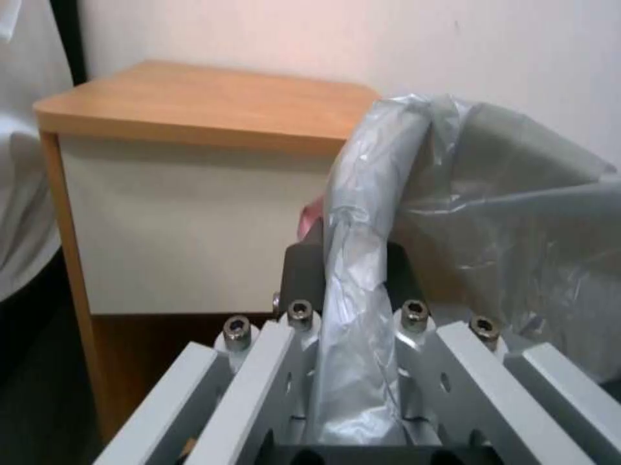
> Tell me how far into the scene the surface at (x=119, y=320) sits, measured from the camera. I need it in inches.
Looks like 15.7 inches.
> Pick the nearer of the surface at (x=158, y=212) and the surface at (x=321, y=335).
The nearer one is the surface at (x=321, y=335).
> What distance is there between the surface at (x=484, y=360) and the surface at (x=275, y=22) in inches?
Roughly 22.6 inches.
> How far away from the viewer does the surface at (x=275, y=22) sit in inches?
Close to 21.8 inches.
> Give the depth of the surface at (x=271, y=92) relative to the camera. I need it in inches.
Its depth is about 17.0 inches.
